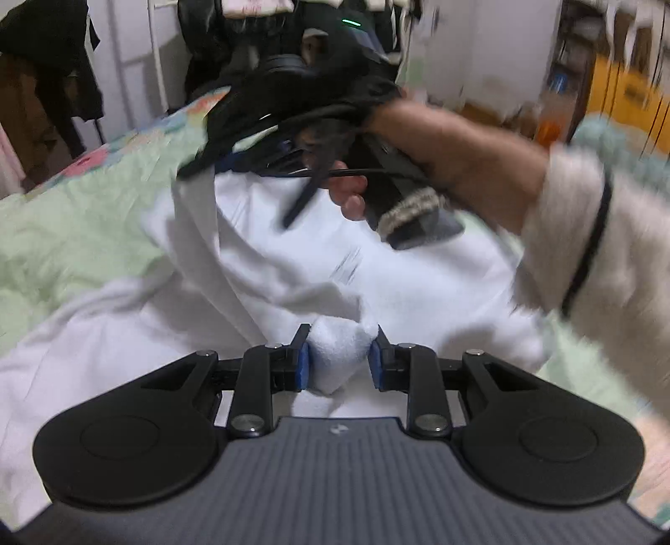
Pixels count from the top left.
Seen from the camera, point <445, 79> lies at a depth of 254.0 centimeters.
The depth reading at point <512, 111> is 231.9 centimeters.
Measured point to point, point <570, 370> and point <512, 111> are 288.7 centimeters apart.
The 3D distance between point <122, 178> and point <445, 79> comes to 302.9 centimeters.
